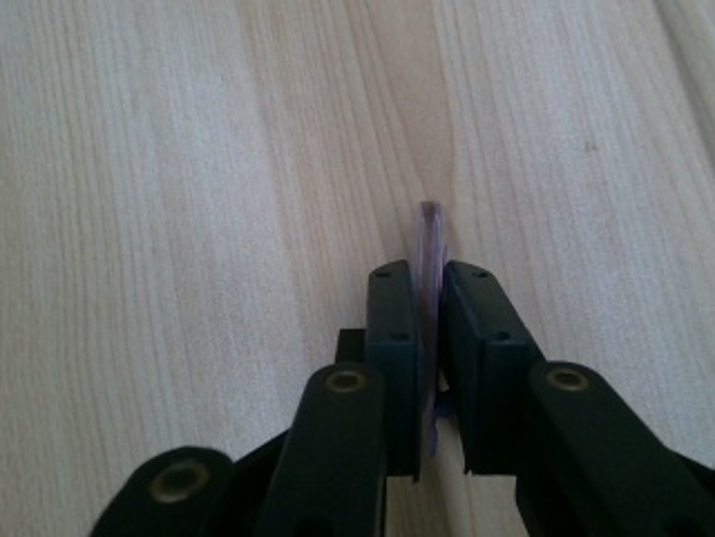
The distance from the camera to the wooden table at (141, 224) is 0.117 metres.
The nearer to the camera, of pixel (175, 515) and pixel (5, 439), is pixel (175, 515).
From the viewpoint of this photo, pixel (88, 314) is 0.115 metres away.
Seen from the camera, pixel (479, 171) lies at a depth of 0.114 metres.
